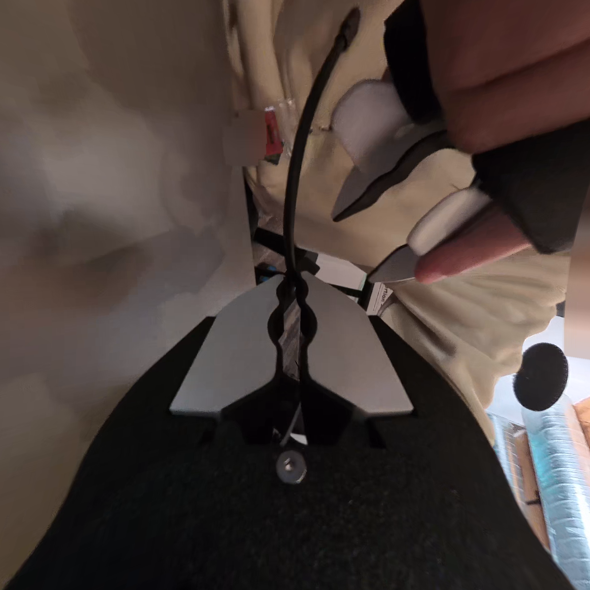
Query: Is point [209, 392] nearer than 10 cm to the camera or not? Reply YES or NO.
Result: YES
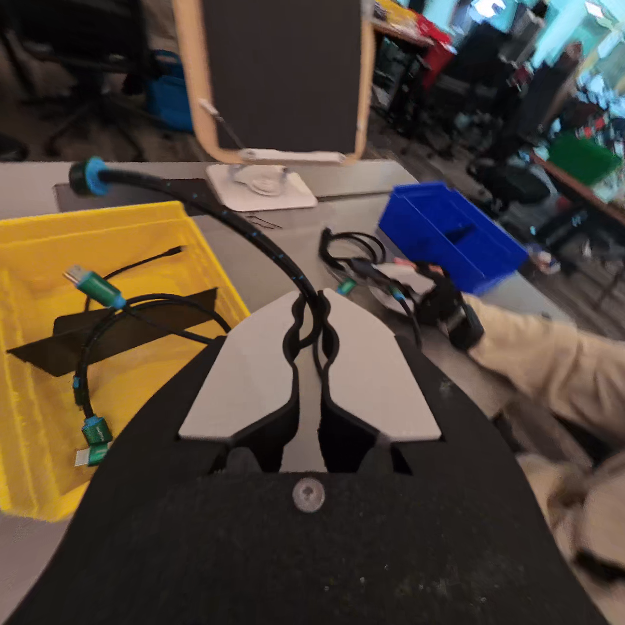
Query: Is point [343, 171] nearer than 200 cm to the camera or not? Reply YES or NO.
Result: YES
